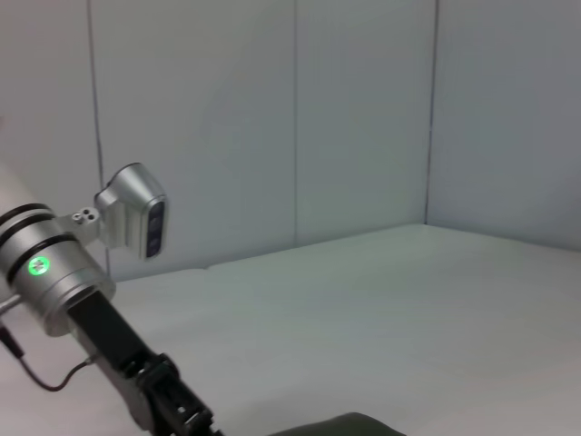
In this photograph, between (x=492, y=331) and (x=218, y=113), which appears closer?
(x=492, y=331)

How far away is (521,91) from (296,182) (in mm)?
468

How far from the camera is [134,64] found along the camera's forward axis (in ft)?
2.836

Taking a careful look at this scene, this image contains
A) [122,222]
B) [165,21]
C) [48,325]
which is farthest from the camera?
[165,21]

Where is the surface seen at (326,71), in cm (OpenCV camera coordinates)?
(5.9, -28.9, 106.9)

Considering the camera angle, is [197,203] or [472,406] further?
[197,203]

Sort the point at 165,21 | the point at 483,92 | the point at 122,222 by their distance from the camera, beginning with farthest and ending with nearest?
the point at 483,92 > the point at 165,21 > the point at 122,222

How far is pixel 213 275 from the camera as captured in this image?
93.2cm

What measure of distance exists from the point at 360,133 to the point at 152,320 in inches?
24.22

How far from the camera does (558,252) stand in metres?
1.039

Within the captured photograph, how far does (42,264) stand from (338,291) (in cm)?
51.4

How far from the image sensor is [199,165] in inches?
37.89

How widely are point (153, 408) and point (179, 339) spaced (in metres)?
0.308

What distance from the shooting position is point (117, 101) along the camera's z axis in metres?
0.862

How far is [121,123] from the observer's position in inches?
34.38

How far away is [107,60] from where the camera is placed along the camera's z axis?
0.840m

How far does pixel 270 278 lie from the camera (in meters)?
0.913

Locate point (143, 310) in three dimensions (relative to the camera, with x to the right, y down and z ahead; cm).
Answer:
(-21.3, 12.6, 77.4)

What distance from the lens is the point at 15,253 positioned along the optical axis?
1.278 feet

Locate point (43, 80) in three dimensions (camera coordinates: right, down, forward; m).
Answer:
(-0.362, -0.200, 0.796)

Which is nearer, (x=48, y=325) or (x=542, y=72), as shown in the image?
(x=48, y=325)

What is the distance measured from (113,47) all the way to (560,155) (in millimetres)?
803

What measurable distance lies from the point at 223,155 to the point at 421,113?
1.629 feet
